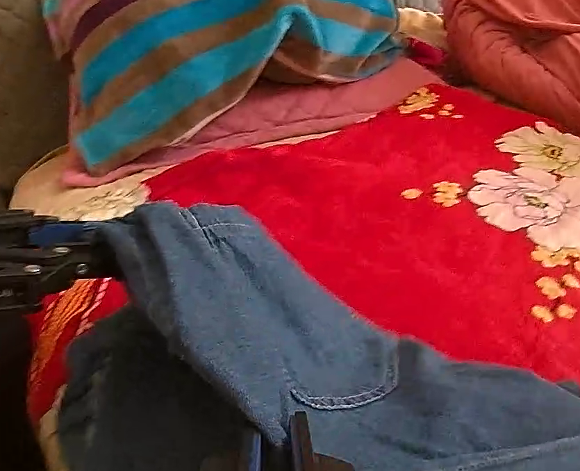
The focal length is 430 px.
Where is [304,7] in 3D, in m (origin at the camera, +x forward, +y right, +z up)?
(0.547, 0.023, 0.329)

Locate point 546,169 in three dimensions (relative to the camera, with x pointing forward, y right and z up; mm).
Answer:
(437, 300, 91)

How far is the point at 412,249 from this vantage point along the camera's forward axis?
33.3 centimetres

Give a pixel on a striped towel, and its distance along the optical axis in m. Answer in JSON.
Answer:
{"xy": [210, 30], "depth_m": 0.546}

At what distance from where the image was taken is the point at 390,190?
417mm

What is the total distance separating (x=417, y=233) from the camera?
1.154ft

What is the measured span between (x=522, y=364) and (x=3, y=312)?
0.897 ft

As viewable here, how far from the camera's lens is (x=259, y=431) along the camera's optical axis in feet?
0.328

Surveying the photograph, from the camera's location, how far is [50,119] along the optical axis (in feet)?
2.283

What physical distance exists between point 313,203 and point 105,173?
1.037 ft

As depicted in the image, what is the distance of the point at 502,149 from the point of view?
1.590 ft

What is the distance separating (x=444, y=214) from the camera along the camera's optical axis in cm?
37.3

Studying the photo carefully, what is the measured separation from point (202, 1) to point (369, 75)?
0.297 m

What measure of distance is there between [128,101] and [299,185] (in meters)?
0.284

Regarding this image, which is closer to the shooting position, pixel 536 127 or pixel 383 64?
pixel 536 127

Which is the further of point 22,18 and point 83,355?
point 22,18

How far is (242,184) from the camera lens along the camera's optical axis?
18.72 inches

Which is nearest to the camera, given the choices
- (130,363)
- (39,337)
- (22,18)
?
(130,363)
